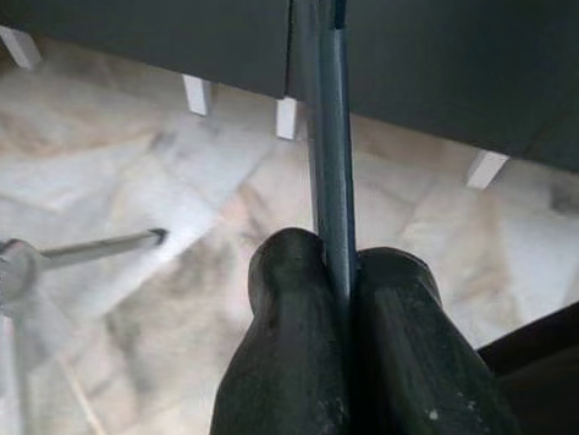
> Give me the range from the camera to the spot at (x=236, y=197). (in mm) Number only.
930
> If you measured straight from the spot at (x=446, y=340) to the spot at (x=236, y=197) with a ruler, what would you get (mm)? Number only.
877
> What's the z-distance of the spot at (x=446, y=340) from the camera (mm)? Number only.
63
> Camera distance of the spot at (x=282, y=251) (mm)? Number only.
85
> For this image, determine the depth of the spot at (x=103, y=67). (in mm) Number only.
1090
